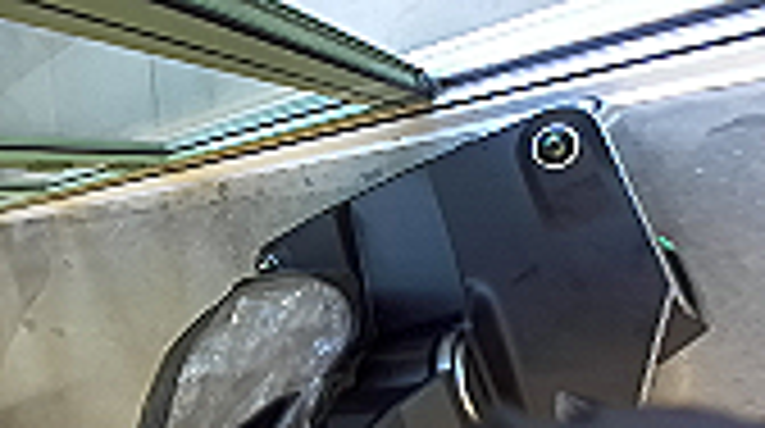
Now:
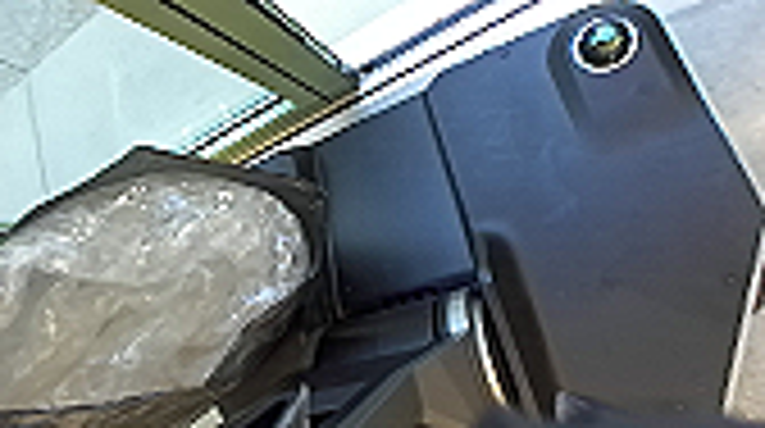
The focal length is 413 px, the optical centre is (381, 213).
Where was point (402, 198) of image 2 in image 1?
[422, 248]
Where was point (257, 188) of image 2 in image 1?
[310, 278]
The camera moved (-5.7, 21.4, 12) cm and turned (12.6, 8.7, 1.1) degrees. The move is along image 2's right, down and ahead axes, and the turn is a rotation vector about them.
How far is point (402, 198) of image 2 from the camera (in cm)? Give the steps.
In image 1: (422, 248)
Lens distortion: small
Corrected for the turn = (422, 248) rotated by (-12.6, -8.7, -1.1) degrees = (361, 342)
Disparity in y = 342 - 198 = 144 px
Pixels from centre = 342 - 213 = 129 px
Depth = (focal length × move down - pixels from centre × move ahead) / disparity = (413 × 21.4 - 129 × 12) / 144 = (8838.2 - 1548) / 144 = 7290.2 / 144 = 50.6 cm
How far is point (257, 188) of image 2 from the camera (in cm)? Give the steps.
In image 1: (310, 278)
Lens distortion: small
Corrected for the turn = (310, 278) rotated by (-12.6, -8.7, -1.1) degrees = (238, 383)
Disparity in y = 383 - 188 = 195 px
Pixels from centre = 383 - 213 = 170 px
Depth = (focal length × move down - pixels from centre × move ahead) / disparity = (413 × 21.4 - 170 × 12) / 195 = (8838.2 - 2040) / 195 = 6798.2 / 195 = 34.9 cm
